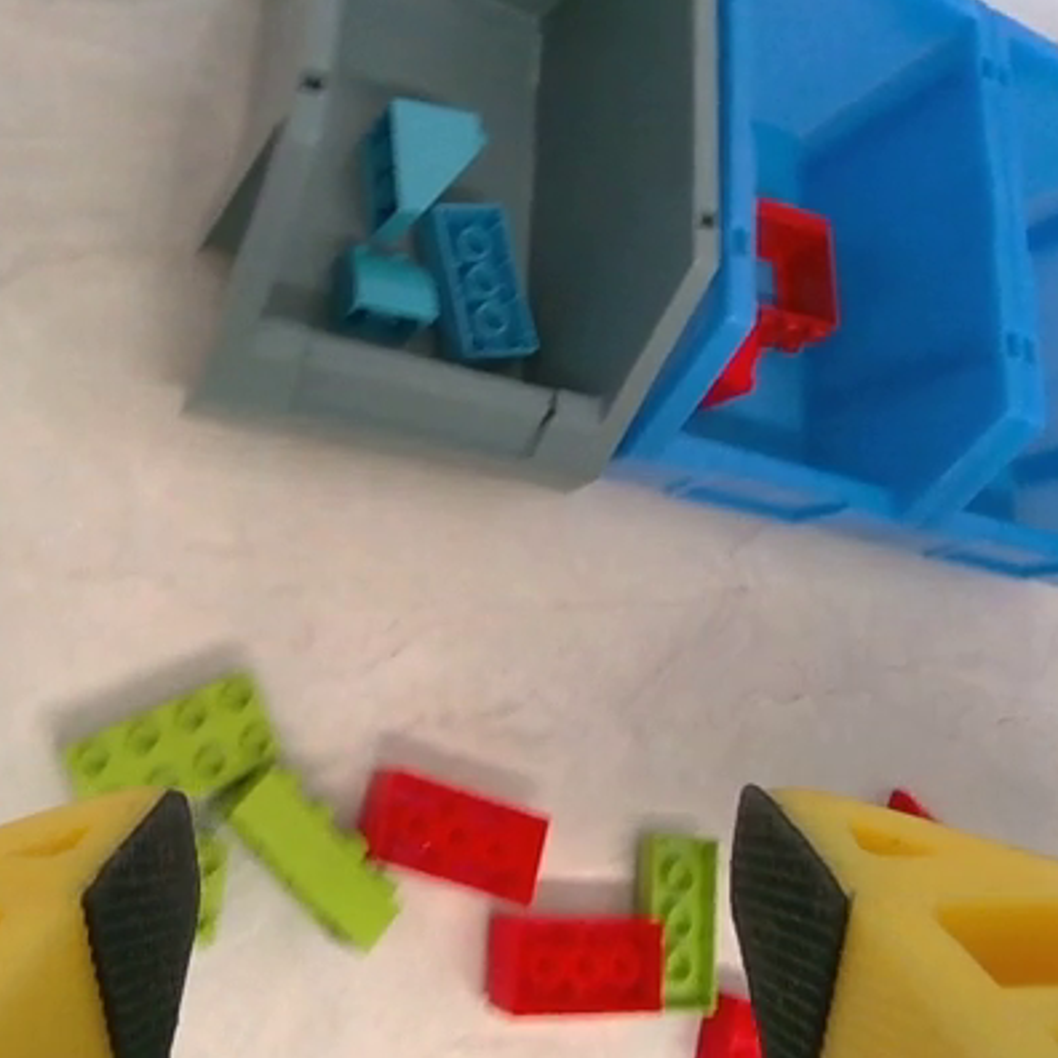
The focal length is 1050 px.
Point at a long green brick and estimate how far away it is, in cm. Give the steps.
Location: (677, 864)
Edge pixels: (674, 1008), (677, 837)
Span in pixels = sqrt((677 - 674)**2 + (1008 - 837)**2) = 171 px
Real span ~ 6.3 cm
Distance = focal length * real span / span in pixels = 1050 * 6.3 / 171 = 38.7 cm
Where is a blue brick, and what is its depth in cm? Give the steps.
Location: (463, 236)
Edge pixels: (458, 208), (494, 358)
Span in pixels = sqrt((494 - 458)**2 + (358 - 208)**2) = 154 px
Real span ~ 6.3 cm
Distance = focal length * real span / span in pixels = 1050 * 6.3 / 154 = 43.0 cm
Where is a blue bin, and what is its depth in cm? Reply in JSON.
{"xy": [866, 110], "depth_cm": 51.4}
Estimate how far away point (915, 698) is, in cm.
50.6
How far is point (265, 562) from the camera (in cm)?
37.8
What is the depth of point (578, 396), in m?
0.38
